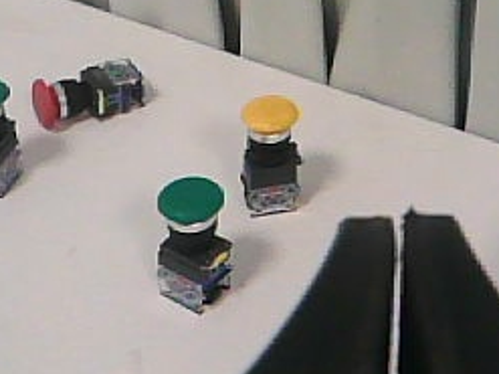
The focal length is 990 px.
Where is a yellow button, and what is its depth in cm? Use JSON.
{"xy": [267, 116], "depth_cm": 65.7}
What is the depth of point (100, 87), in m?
0.760
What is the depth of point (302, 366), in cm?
8.0
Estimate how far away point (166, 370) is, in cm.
57.2
